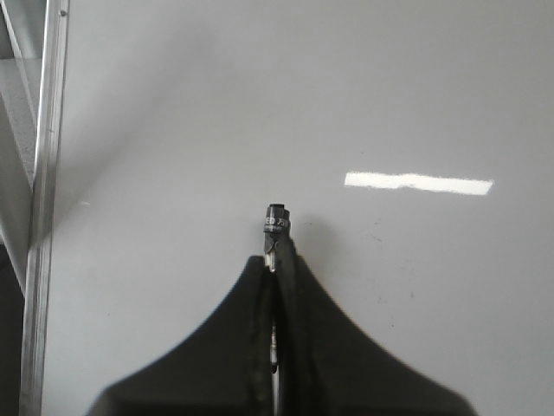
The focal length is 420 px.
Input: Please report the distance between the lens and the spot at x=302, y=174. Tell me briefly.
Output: 36.8 centimetres from the camera.
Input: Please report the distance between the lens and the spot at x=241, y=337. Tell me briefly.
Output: 7.5 centimetres from the camera.
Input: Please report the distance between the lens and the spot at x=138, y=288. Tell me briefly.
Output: 37.8 centimetres from the camera.
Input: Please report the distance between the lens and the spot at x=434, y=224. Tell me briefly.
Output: 35.6 centimetres from the camera.
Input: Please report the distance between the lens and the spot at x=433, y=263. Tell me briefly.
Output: 35.5 centimetres from the camera.
